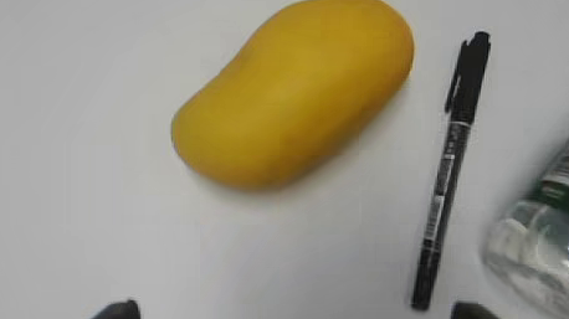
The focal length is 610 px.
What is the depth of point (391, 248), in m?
0.291
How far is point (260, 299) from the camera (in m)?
0.288
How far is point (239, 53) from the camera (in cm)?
27.2
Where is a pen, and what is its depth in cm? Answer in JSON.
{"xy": [473, 55], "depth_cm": 29.7}
